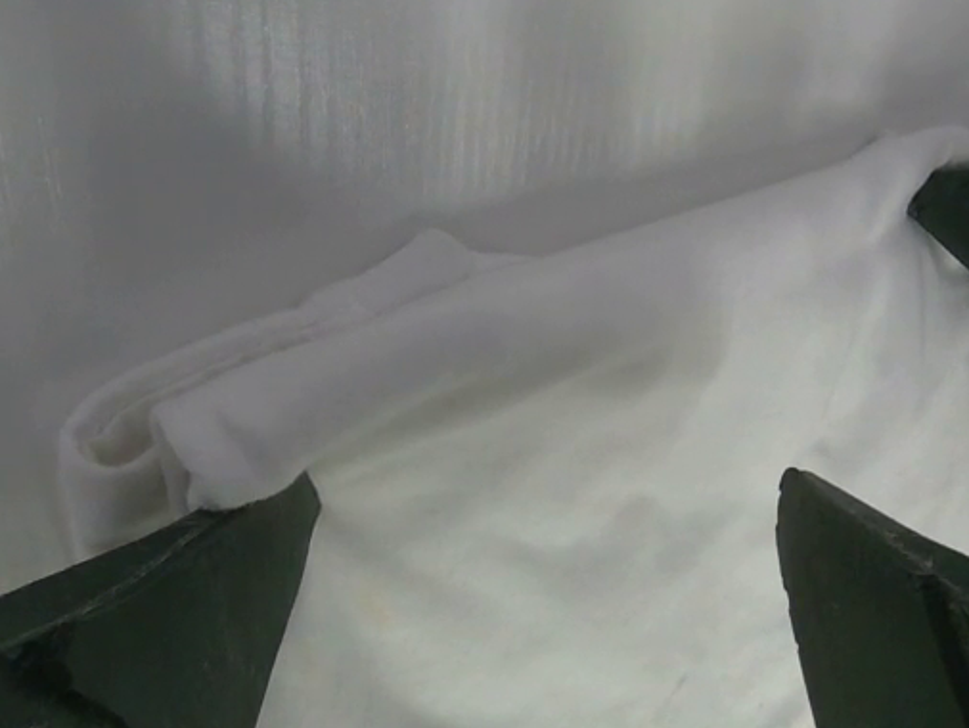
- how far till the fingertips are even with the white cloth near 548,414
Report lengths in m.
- Approximately 0.020 m.
